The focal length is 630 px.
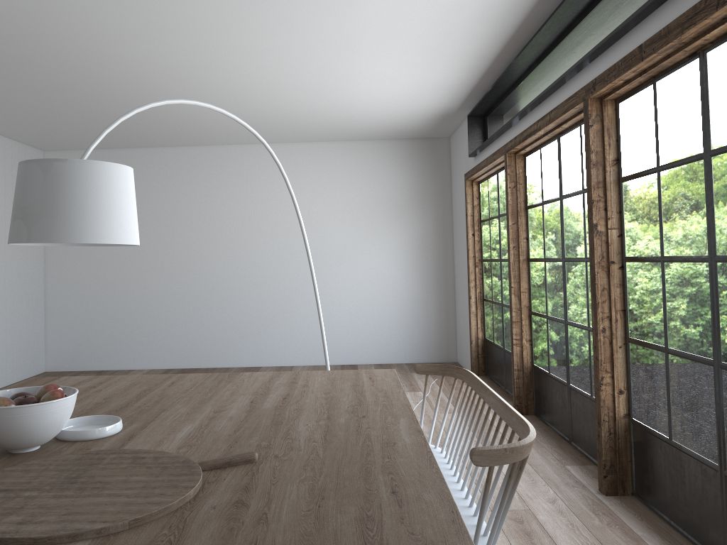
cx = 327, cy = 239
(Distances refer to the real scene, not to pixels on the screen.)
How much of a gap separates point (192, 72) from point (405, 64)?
169 centimetres

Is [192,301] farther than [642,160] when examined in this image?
Yes

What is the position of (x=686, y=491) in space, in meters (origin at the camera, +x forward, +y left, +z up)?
(2.83, -1.63, -1.14)

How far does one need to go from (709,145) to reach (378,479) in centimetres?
201

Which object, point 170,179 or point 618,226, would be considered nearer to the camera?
point 618,226

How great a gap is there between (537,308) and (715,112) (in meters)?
2.66

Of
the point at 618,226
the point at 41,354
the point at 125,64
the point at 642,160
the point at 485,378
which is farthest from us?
the point at 41,354

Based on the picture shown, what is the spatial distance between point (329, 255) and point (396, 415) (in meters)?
5.76

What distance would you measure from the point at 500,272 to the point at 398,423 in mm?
4267

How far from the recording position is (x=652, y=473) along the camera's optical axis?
315cm

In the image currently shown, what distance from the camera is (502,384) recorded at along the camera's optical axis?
6.20 metres

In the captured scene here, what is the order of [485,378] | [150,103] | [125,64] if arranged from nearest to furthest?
[150,103], [125,64], [485,378]

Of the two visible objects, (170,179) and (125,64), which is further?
(170,179)

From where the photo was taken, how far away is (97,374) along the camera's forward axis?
7.72 metres

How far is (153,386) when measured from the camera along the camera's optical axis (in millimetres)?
2905

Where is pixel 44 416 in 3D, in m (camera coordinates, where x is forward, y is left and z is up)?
(1.85, 0.83, -0.52)

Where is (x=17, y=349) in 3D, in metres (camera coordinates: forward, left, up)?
(7.36, 3.63, -1.30)

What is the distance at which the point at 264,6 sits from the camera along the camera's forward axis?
12.4ft

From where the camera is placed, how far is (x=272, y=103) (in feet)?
19.8

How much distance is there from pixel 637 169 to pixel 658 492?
162 centimetres

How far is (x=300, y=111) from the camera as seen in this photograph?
641 centimetres

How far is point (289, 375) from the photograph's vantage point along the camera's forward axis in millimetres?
3100

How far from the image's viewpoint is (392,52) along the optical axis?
4670mm
